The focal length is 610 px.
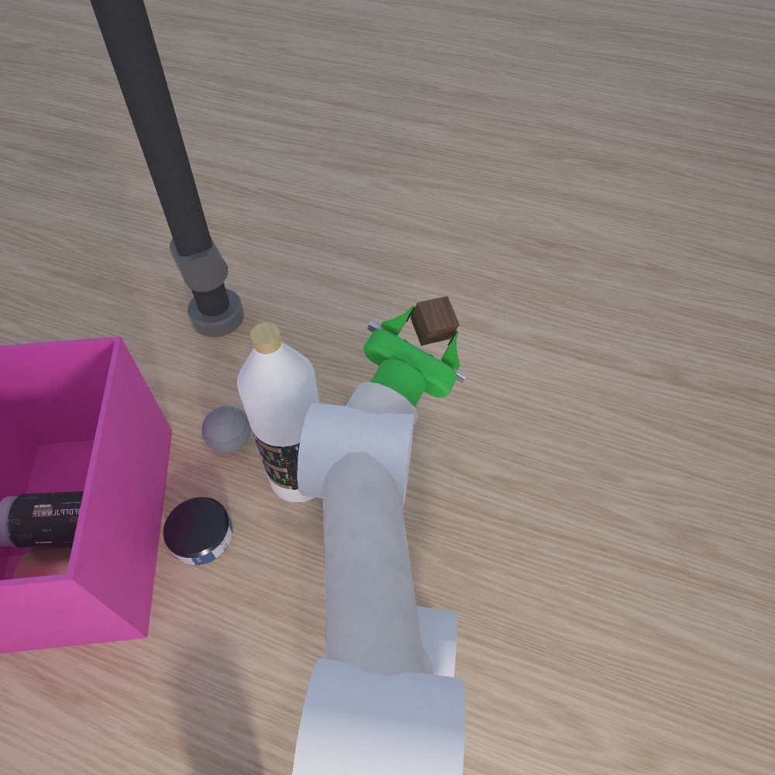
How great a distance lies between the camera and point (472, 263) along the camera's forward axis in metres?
1.136

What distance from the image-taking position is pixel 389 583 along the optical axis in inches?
19.83

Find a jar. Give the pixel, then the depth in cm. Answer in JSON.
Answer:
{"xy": [39, 519], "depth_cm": 73.5}

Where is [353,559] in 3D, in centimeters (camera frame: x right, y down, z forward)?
(-2.9, 14.7, 51.8)

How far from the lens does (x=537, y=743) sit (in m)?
0.682

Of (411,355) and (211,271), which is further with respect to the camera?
(211,271)

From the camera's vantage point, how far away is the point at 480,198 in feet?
4.098

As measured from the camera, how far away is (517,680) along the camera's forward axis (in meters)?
0.719

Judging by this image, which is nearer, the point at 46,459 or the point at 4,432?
the point at 4,432

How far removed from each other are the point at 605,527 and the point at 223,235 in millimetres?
861

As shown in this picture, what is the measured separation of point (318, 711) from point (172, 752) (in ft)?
1.237

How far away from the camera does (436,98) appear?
4.827 ft

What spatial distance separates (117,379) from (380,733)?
506mm

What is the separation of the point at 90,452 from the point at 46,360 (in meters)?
0.191

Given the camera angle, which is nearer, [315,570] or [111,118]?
[315,570]

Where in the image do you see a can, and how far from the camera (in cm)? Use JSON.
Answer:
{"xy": [198, 531], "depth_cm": 79.1}

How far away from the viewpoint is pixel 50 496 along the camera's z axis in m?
0.755

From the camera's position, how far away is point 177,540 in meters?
0.783

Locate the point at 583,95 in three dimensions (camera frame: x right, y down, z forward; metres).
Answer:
(0.479, -0.711, 1.480)
